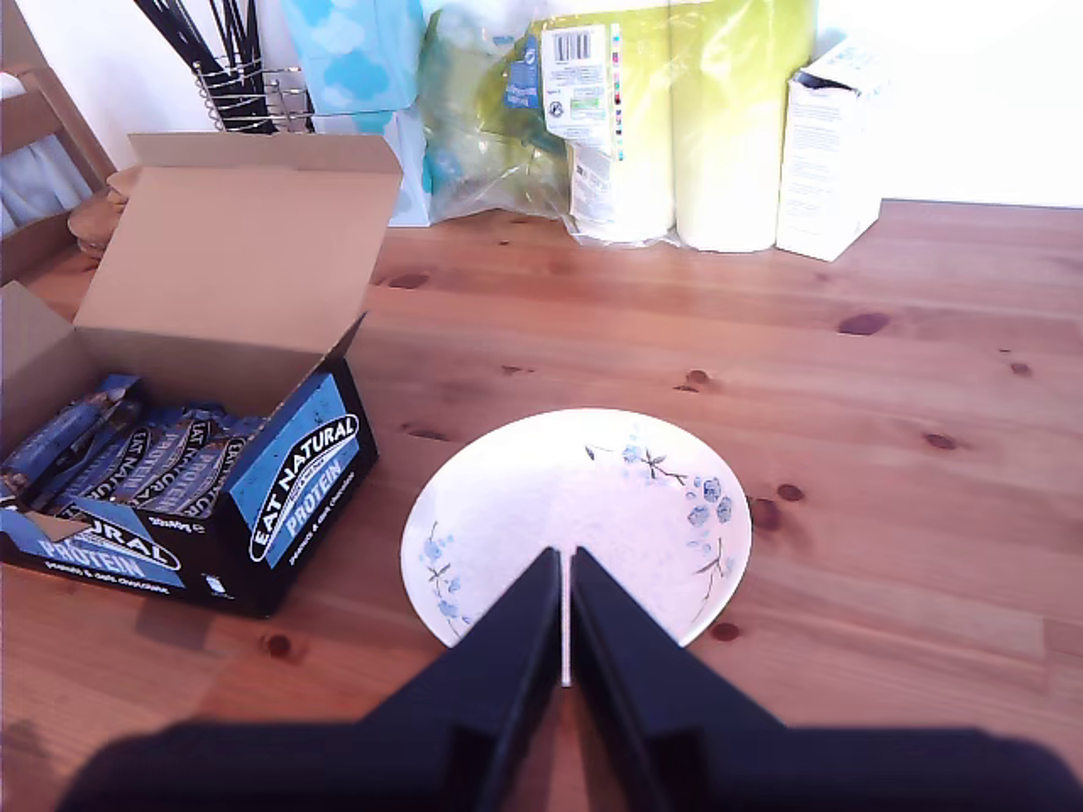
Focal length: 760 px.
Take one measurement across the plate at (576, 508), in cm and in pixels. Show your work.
True size ~ 19.2 cm
Edge pixels: (405, 528), (750, 526)
Size in pixels = sqrt((750 - 405)**2 + (528 - 526)**2) = 345 px
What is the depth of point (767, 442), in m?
0.508
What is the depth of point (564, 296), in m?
0.681
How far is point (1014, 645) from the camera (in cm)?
37.9
